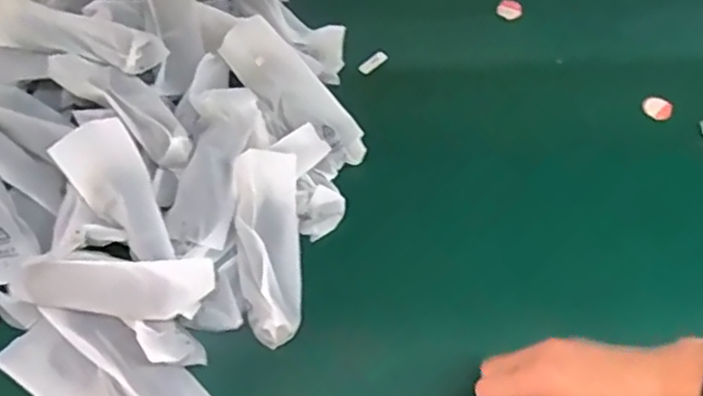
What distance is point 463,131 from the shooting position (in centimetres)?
67.5

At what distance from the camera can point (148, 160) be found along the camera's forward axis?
555mm

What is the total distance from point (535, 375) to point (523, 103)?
0.990ft

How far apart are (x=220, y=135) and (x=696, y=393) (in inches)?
15.27

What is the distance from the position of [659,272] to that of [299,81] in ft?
1.240

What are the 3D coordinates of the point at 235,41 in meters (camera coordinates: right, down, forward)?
(-0.098, -0.132, 0.570)

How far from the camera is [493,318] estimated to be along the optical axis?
2.259ft

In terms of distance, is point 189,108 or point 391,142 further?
point 391,142

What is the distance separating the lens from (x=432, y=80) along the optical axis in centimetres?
66.3

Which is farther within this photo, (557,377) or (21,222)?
(21,222)

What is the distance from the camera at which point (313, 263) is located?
27.38 inches

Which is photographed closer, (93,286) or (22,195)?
(93,286)

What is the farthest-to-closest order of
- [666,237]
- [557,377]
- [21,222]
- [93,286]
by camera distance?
[666,237] → [21,222] → [93,286] → [557,377]

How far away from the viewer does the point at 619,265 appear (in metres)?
0.650

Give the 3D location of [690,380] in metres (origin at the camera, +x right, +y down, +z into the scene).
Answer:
(0.196, 0.106, 0.392)

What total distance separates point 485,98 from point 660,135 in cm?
16.3

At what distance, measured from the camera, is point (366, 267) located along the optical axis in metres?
0.698

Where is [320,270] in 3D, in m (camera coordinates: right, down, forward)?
(-0.032, 0.075, 0.697)

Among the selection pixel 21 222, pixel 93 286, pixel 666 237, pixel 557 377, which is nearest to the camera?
pixel 557 377

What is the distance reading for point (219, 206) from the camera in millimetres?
538

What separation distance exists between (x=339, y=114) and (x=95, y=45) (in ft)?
0.700

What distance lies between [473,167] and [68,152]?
1.237ft

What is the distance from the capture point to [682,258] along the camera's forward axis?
62.3 cm
